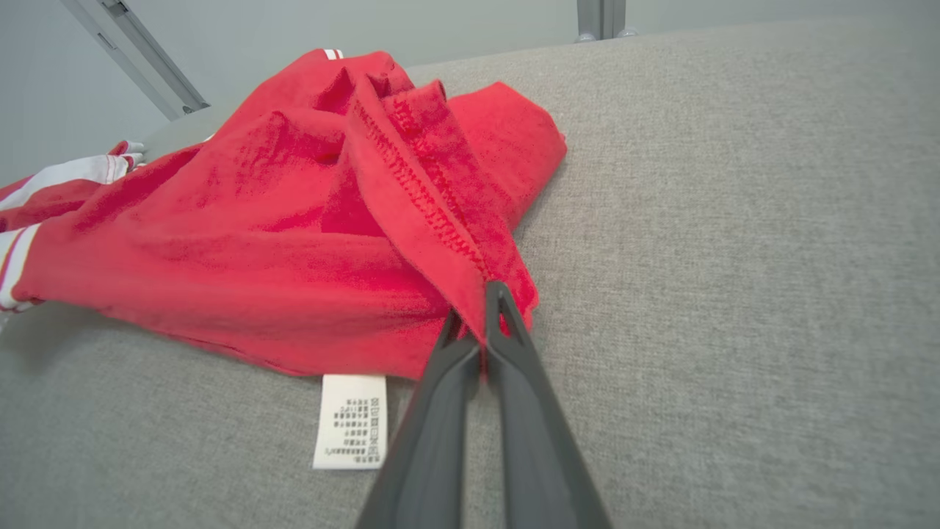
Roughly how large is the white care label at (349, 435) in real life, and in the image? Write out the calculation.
Actual size ≈ 3.2 cm
Endpoints: (349, 468), (351, 375)
Size in pixels = √((351 − 349)² + (468 − 375)²) = 93 px
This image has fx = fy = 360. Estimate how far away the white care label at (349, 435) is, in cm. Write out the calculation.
Depth = focal length × actual size ÷ size in pixels = 360 × 3.2 ÷ 93 = 12.4 cm
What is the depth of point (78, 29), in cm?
65.7
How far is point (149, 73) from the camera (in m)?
0.808
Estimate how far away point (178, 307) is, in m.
0.166
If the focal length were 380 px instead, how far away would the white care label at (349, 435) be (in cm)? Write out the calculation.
Depth = focal length × actual size ÷ size in pixels = 380 × 3.2 ÷ 93 = 13.1 cm
